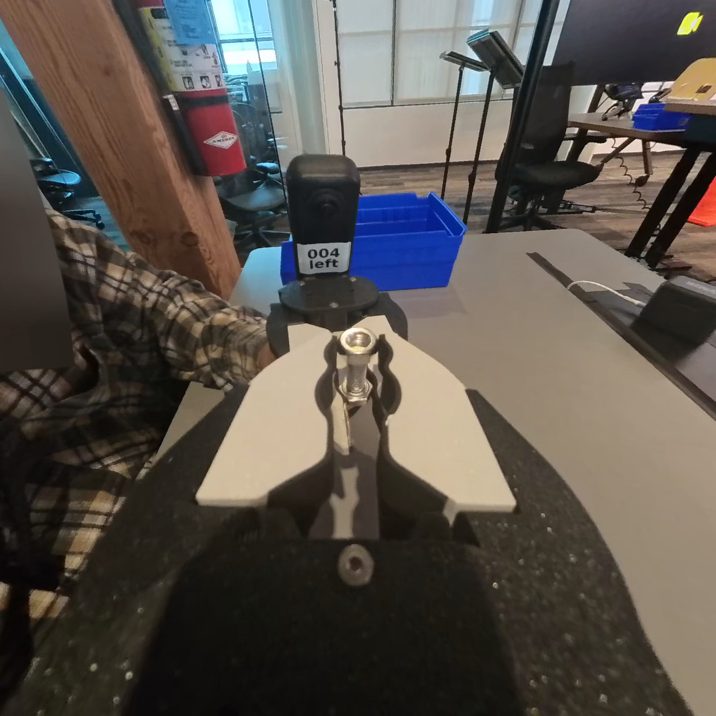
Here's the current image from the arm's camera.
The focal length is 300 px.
[INFO] deeper of the blue bin located at <407, 248> and the nut located at <358, 395>: The blue bin.
[INFO] the spot at <201, 136> camera range: 583 mm.
[INFO] depth reading for the spot at <466, 175>: 4082 mm.
[INFO] d(the spot at <466, 175>, the blue bin located at <407, 248>): 4513 mm.
[INFO] distance from the spot at <286, 489> to the nut located at <358, 395>: 90 mm.
